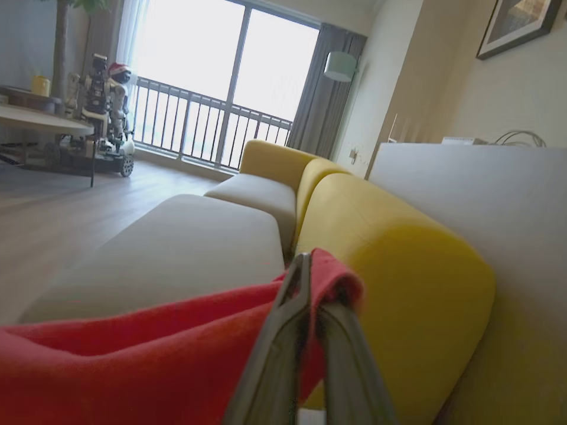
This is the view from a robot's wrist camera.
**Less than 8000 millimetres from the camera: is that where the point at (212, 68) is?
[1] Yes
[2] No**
1

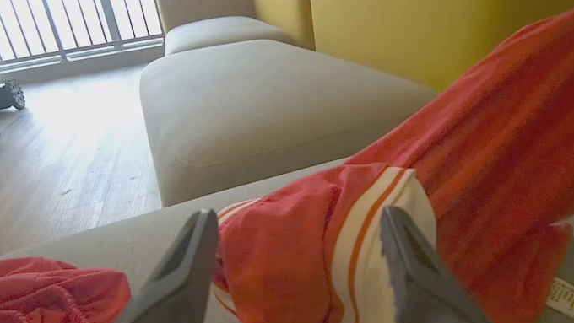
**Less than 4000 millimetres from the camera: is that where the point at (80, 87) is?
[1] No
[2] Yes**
2

